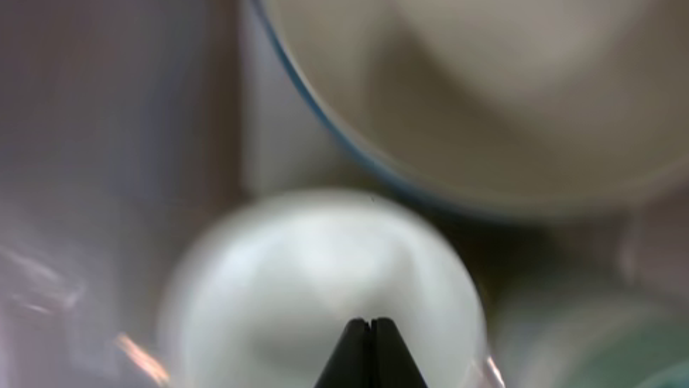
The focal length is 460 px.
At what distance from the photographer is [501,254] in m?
0.248

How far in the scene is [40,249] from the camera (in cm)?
23.8

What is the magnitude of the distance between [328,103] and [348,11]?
0.042m

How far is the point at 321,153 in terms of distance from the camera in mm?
229

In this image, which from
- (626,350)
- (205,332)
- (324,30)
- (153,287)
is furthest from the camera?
(153,287)

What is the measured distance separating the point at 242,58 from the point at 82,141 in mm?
86

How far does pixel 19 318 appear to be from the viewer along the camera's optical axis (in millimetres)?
248

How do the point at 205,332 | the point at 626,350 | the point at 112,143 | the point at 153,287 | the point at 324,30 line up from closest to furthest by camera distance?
the point at 626,350, the point at 324,30, the point at 205,332, the point at 112,143, the point at 153,287

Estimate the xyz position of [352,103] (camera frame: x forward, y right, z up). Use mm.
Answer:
(168, 3, 33)

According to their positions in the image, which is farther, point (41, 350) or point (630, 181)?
point (41, 350)

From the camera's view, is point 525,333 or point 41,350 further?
point 41,350

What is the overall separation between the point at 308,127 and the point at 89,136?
103 mm

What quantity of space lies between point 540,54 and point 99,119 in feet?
0.678

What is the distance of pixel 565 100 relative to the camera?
202 millimetres

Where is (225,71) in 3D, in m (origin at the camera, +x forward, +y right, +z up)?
(0.216, -0.055, 0.057)

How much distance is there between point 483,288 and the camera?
0.252 metres

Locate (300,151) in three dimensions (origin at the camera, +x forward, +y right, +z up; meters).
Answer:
(0.228, -0.022, 0.021)

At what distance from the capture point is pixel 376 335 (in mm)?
84

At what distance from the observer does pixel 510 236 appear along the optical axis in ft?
0.804

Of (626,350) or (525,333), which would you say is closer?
(626,350)

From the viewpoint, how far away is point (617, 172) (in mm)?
176

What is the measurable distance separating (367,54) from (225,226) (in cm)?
11.4

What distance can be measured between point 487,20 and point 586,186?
83 mm
